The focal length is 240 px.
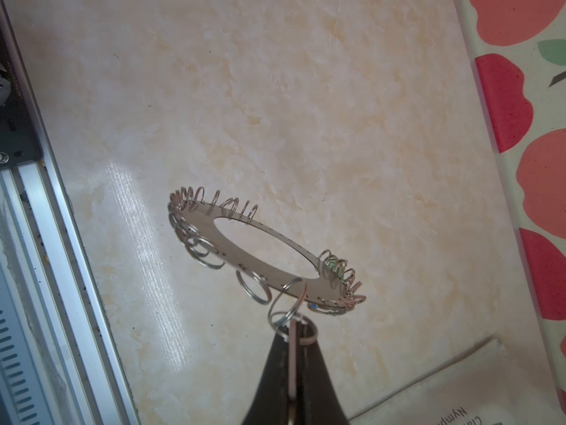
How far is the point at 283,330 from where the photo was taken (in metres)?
0.09

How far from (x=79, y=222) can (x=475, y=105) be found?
0.69 metres

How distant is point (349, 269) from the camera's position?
0.40 m

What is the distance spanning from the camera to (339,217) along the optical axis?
392mm

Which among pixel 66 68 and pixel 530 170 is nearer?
pixel 66 68

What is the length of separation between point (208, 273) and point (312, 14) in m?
0.42

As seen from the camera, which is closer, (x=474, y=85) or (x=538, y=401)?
(x=538, y=401)

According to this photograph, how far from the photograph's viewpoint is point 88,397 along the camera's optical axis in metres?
0.34

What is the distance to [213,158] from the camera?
0.36 meters

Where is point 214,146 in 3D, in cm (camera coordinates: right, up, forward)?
(-10.2, 9.4, 35.9)

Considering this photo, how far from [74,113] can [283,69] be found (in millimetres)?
301

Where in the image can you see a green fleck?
[335,267]

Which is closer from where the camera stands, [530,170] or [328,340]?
[328,340]

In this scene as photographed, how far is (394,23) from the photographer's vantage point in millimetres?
405

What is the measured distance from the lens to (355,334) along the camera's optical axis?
1.309 feet

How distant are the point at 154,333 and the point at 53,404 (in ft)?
0.45

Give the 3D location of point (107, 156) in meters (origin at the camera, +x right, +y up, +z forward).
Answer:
(-0.242, 0.073, 0.337)

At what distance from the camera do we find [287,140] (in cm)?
37.7
